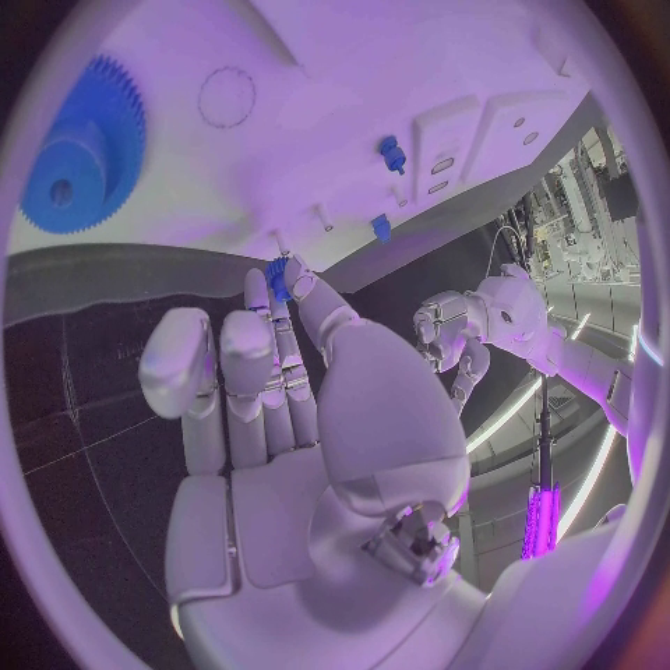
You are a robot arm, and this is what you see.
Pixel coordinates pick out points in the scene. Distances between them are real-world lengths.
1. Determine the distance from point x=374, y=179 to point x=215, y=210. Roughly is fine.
126 mm
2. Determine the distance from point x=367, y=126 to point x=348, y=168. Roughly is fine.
32 mm
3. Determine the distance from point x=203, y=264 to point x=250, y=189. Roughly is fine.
79 mm
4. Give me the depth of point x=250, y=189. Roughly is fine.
97 mm
